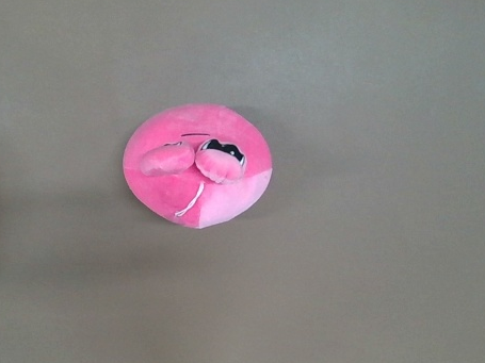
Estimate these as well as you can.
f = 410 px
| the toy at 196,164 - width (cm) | 16 |
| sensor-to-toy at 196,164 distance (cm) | 45 |
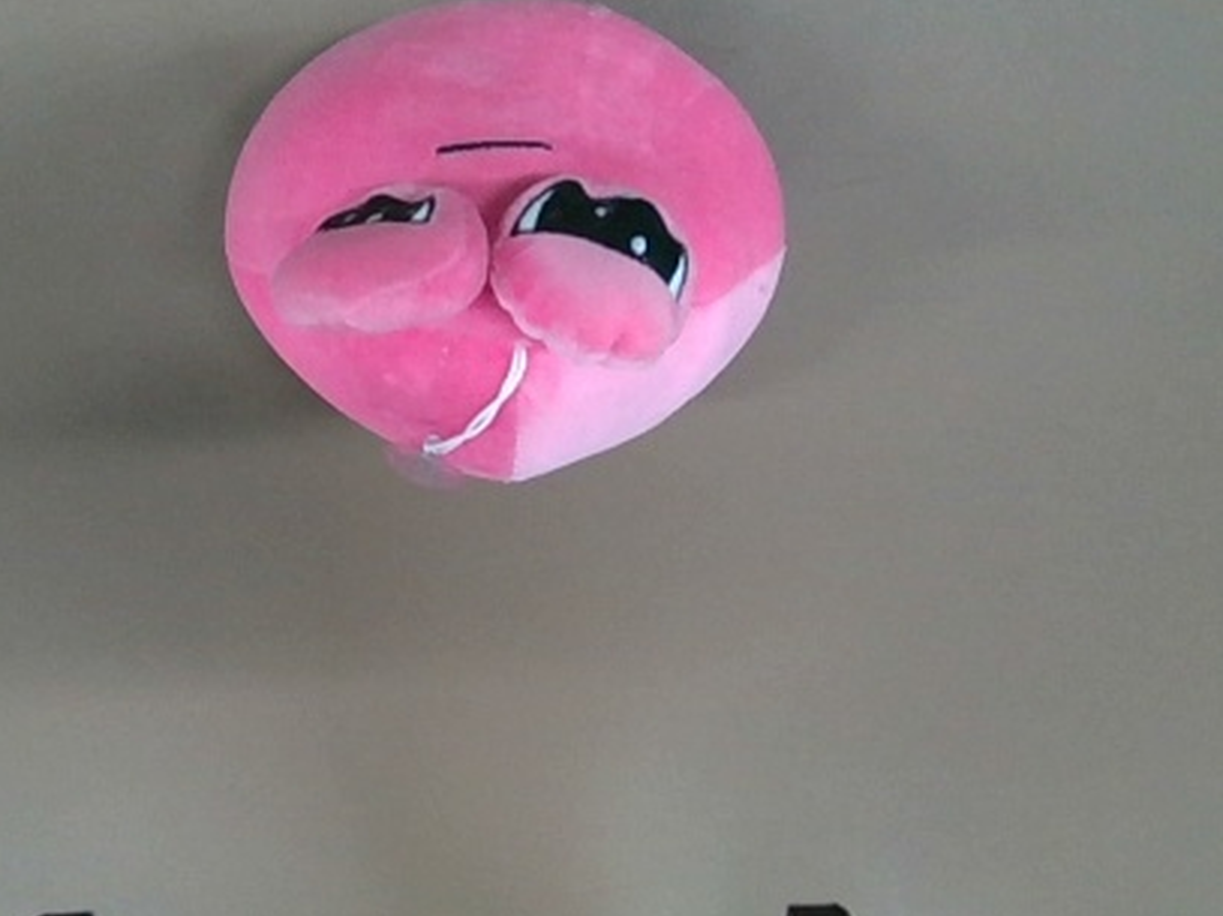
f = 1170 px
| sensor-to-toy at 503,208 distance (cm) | 33 |
